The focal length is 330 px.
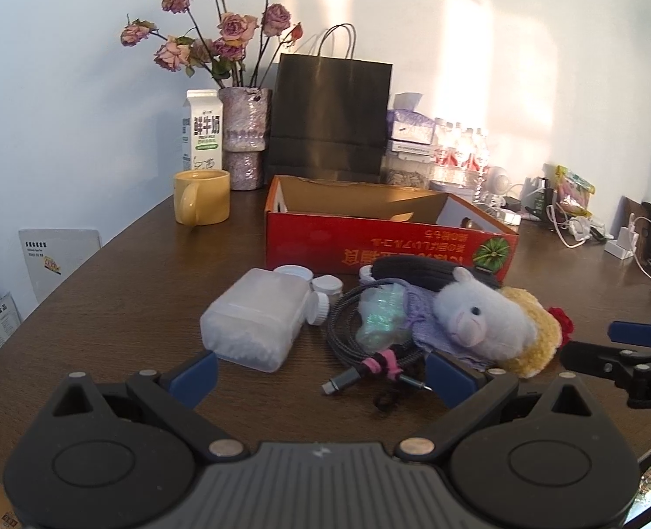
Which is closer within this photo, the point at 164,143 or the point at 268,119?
the point at 268,119

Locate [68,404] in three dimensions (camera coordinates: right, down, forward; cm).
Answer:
(-7.3, 3.9, 6.4)

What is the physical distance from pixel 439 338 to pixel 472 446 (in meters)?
0.168

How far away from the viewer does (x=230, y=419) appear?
0.186 m

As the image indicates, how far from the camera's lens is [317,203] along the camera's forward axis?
22.42 inches

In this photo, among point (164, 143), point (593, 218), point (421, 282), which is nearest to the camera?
point (421, 282)

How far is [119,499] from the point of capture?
0.035 m

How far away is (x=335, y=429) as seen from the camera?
0.188m

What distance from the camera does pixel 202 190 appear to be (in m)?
0.466

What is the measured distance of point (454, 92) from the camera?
2.445ft

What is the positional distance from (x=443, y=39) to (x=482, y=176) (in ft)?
1.306

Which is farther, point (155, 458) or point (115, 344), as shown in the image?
point (115, 344)

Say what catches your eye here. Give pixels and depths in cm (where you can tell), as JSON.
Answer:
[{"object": "clear plastic jar", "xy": [255, 322]}, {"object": "tabletop", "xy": [107, 331], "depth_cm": 24.2}, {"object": "shiny wrapped packet", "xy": [382, 317], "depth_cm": 24.1}]

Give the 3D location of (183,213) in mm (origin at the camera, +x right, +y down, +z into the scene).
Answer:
(-204, -74, 435)

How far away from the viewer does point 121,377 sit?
7.79 inches

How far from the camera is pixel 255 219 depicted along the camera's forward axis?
1.796 ft

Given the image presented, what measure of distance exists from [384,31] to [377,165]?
14.88 inches

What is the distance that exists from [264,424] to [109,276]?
0.897 ft
